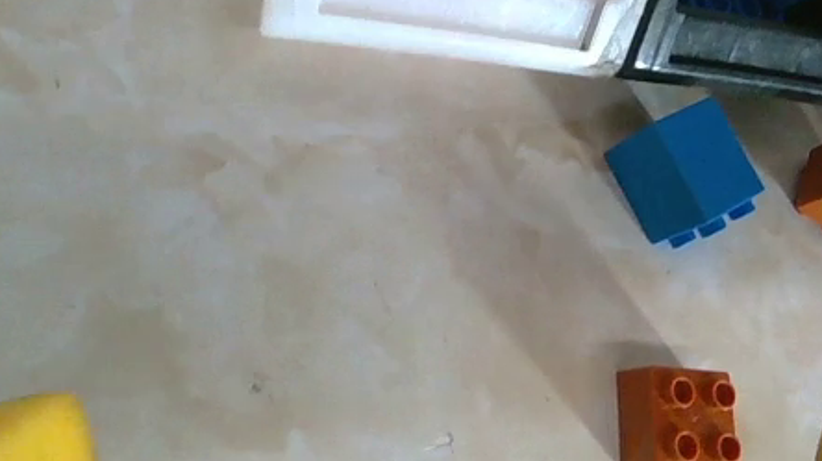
- Sweeping a ruler's edge top-to-bottom across the picture, which object does it meet first, the orange-brown lego @ (676, 424) or the blue lego @ (685, 174)?
- the blue lego
- If you cut the picture in two and binned the half without the orange-brown lego @ (676, 424), which half, right or left, did you bin?
- left
